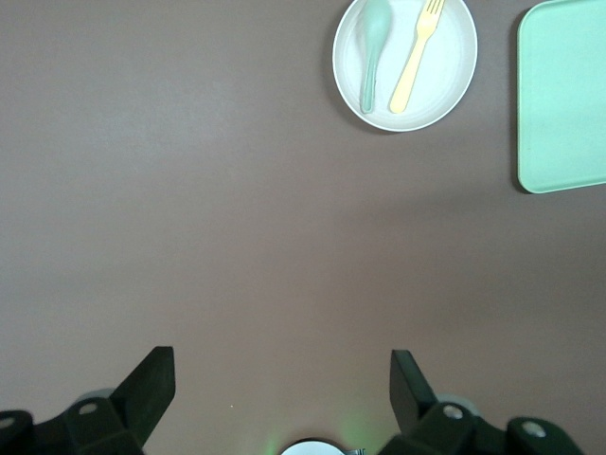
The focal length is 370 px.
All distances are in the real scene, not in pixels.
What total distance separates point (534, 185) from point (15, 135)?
0.795 meters

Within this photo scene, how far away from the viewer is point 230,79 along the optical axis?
528 millimetres

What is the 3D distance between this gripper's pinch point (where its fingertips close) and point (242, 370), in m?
0.535

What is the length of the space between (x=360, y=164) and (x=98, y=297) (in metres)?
0.486

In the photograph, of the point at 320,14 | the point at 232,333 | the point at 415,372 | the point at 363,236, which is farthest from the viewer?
the point at 232,333

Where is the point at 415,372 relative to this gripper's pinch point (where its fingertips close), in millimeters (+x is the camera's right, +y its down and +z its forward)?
(49, -13, -35)

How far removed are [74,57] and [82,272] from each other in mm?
330

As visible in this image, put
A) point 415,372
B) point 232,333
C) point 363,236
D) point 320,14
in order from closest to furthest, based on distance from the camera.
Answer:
point 415,372 < point 320,14 < point 363,236 < point 232,333

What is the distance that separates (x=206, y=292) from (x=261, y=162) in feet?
0.774

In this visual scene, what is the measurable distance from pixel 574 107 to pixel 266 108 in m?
0.454

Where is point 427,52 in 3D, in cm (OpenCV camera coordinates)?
(17.3, -25.5, 51.9)

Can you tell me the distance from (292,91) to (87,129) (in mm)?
311

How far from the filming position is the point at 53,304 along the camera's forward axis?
0.620 m

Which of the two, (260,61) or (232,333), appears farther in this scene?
(232,333)

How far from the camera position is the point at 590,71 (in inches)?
20.56

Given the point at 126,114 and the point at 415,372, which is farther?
the point at 126,114

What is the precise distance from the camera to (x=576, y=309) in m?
0.626

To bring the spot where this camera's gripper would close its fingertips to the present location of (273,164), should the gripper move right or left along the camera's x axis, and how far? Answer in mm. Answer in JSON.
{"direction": "left", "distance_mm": 40}

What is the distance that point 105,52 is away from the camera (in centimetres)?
51.7

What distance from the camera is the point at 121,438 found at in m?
0.086

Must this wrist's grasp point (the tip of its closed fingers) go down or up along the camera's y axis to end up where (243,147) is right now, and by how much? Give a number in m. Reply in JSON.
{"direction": "up", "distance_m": 0.189}

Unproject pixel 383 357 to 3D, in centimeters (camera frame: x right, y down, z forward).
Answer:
(13.8, 22.3, 64.9)

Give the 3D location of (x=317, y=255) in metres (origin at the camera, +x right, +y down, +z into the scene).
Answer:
(0.019, 0.039, 0.599)

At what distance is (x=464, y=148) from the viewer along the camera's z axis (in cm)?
55.6

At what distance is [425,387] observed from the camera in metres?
0.120

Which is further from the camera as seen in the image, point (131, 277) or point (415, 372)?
point (131, 277)

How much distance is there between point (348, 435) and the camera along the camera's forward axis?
2.273 feet
